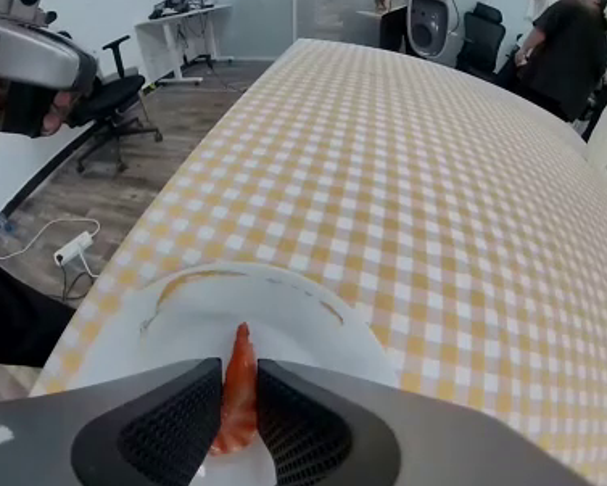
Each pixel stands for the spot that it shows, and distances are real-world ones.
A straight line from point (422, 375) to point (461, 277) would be 7.3 centimeters long.
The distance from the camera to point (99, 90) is 105.7 centimeters.
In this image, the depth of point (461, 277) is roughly 15.8 centimeters.
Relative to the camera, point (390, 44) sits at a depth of 182.3 centimeters.
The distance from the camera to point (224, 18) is 228.5 centimeters.
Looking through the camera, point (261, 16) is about 230.1 centimeters away.
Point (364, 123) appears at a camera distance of 26.1 centimeters.
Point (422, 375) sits 11.9 centimeters from the camera.
